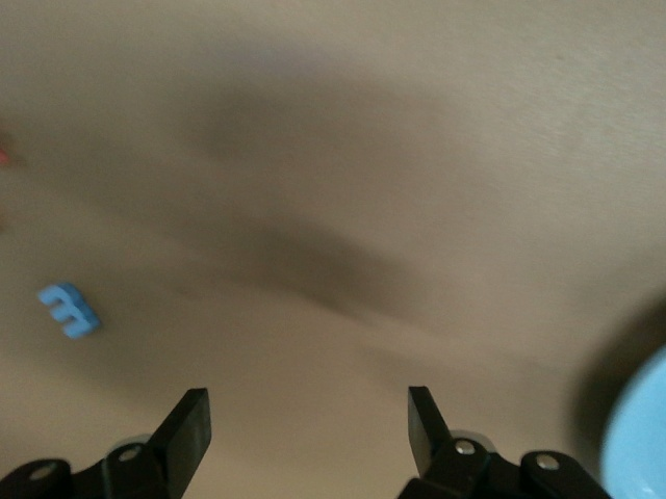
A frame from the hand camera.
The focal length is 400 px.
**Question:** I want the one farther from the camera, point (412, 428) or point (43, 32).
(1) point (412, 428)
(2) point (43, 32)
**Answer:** (2) point (43, 32)

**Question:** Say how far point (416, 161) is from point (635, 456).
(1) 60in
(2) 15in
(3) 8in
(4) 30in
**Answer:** (3) 8in

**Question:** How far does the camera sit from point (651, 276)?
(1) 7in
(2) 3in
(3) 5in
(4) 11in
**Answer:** (1) 7in

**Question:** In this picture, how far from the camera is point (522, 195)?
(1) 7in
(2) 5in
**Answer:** (1) 7in

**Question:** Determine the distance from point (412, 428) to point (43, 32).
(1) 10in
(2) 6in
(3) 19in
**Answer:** (1) 10in

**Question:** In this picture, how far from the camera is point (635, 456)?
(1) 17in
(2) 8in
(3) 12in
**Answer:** (2) 8in

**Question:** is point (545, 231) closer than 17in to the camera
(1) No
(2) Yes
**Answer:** (2) Yes

